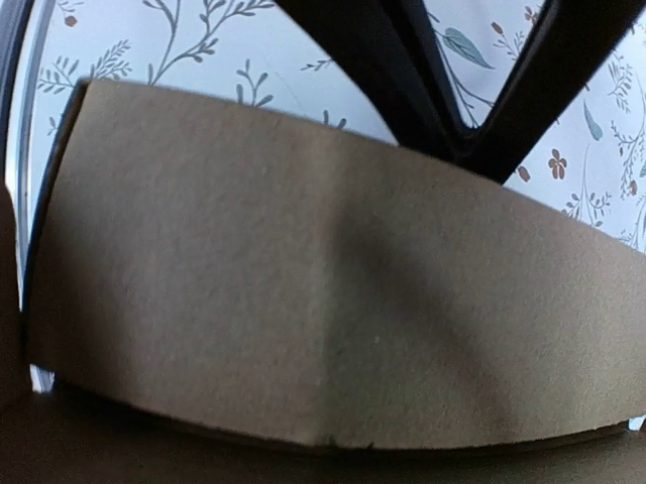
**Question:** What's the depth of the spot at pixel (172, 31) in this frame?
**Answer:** 4.9 inches

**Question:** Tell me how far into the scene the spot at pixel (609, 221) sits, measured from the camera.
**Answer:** 7.0 inches

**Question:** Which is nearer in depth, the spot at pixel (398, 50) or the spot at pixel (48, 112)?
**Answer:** the spot at pixel (398, 50)

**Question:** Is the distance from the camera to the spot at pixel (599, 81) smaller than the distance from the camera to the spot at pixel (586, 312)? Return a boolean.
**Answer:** false

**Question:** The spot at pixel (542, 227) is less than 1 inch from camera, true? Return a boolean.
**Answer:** false

